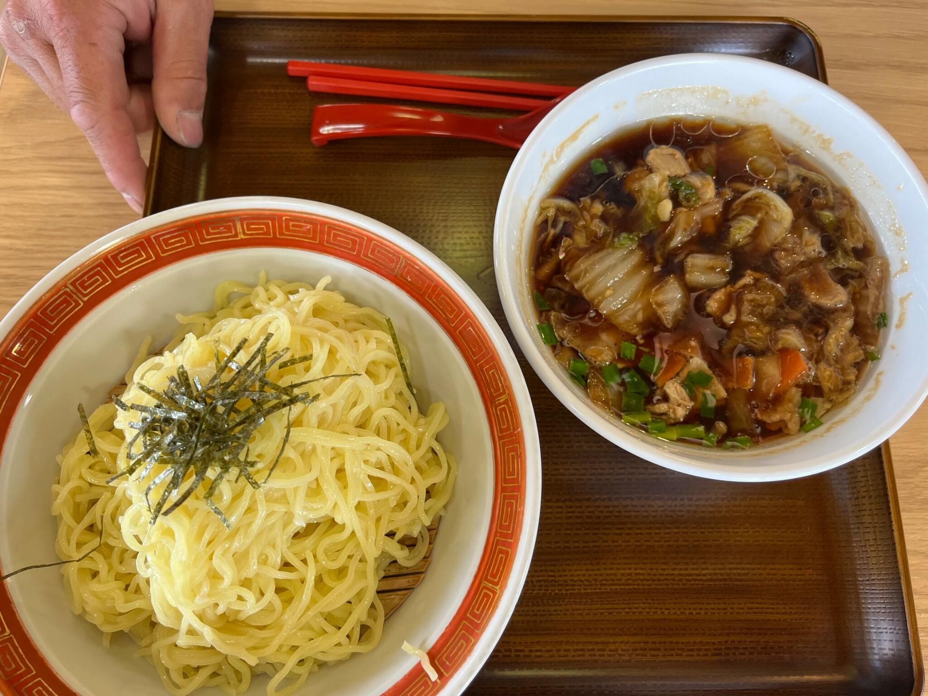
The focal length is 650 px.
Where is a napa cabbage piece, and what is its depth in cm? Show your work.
Pixel: (616, 285)
Endpoints: (586, 253), (652, 320)
Apparent span = √((652 − 586)² + (320 − 253)²) = 94 px
Actual span ≈ 3.8 cm
Distance from the camera = focal length × actual span ÷ apparent span = 650 × 3.8 ÷ 94 = 26.3 cm
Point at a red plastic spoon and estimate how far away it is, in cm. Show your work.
Pixel: (419, 123)
Endpoints: (314, 122), (534, 125)
Apparent span = √((534 − 314)² + (125 − 122)²) = 220 px
Actual span ≈ 10.3 cm
Distance from the camera = focal length × actual span ÷ apparent span = 650 × 10.3 ÷ 220 = 30.4 cm
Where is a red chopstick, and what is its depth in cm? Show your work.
Pixel: (423, 80)
Endpoints: (287, 66), (571, 91)
Apparent span = √((571 − 287)² + (91 − 66)²) = 285 px
Actual span ≈ 13.7 cm
Distance from the camera = focal length × actual span ÷ apparent span = 650 × 13.7 ÷ 285 = 31.2 cm
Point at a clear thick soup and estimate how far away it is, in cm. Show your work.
Pixel: (707, 283)
Endpoints: (540, 210), (877, 355)
Apparent span = √((877 − 540)² + (355 − 210)²) = 367 px
Actual span ≈ 15.0 cm
Distance from the camera = focal length × actual span ÷ apparent span = 650 × 15.0 ÷ 367 = 26.6 cm
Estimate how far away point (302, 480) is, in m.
0.215
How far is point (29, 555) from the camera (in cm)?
21.8
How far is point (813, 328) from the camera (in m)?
0.262
